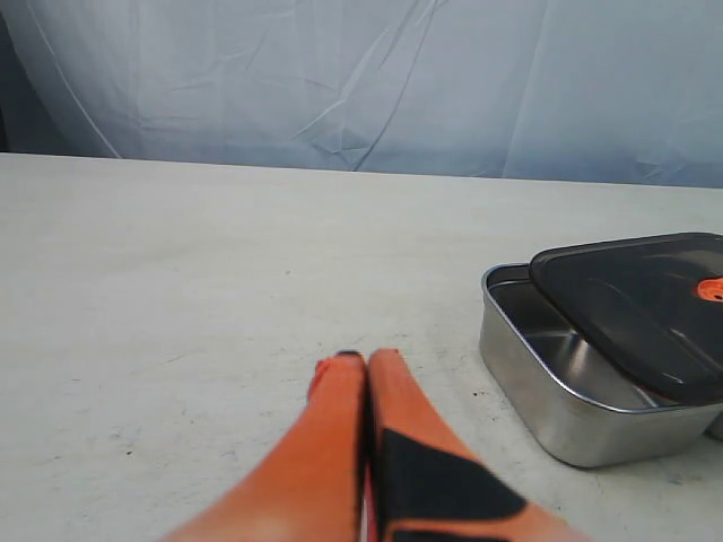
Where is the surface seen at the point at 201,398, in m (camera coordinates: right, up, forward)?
(-0.100, -0.097, 0.354)

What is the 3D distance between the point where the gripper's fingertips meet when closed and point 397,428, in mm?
35

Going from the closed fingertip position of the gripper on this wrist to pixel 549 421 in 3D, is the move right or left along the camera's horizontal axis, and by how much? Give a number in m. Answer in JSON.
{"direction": "right", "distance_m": 0.111}

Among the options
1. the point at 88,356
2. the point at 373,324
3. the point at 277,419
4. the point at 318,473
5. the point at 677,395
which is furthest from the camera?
the point at 373,324

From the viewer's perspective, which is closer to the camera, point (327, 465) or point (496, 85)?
point (327, 465)

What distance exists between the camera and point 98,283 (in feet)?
1.453

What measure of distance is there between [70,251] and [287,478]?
1.549 ft

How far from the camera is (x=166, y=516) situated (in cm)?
28.3

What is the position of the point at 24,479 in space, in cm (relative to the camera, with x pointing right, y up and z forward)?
(-17.4, -12.1, 29.1)

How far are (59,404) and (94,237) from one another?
0.203 meters

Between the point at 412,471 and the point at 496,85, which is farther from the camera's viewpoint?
the point at 496,85

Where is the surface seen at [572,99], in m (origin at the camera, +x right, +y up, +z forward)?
(0.289, 0.198, 0.762)

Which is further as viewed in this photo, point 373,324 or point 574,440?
point 373,324

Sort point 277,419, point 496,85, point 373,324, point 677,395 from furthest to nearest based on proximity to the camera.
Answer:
point 496,85
point 373,324
point 277,419
point 677,395

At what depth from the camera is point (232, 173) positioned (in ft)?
2.176

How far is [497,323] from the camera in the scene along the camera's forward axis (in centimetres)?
36.6

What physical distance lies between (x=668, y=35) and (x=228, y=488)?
0.756m

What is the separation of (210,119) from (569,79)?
474 millimetres

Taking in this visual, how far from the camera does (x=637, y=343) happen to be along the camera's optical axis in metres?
0.332

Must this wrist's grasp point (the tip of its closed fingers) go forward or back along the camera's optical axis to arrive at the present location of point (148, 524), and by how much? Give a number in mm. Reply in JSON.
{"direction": "forward", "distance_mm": 159}

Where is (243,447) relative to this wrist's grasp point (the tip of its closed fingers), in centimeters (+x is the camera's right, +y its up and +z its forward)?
(-6.9, -8.6, 20.4)

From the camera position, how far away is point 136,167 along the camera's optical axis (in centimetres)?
64.3

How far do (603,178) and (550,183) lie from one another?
0.415 ft

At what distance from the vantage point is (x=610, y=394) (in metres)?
0.405

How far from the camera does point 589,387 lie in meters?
0.411

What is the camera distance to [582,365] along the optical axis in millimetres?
430

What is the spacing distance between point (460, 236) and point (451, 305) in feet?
0.436
